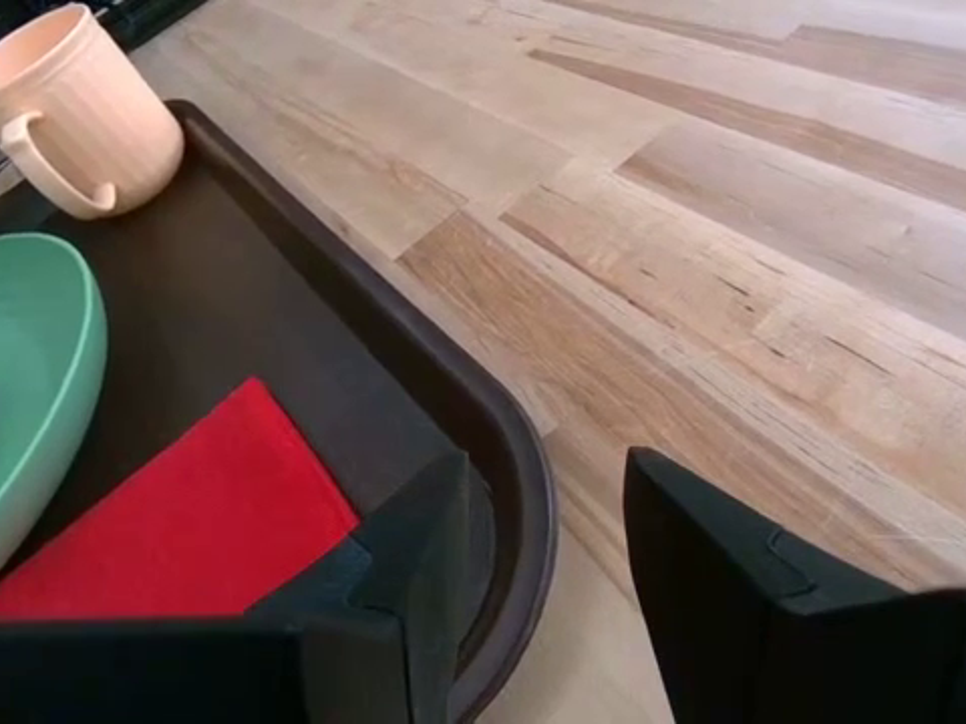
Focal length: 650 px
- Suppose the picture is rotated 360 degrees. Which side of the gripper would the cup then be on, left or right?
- Left
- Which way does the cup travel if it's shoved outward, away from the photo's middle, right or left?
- Left
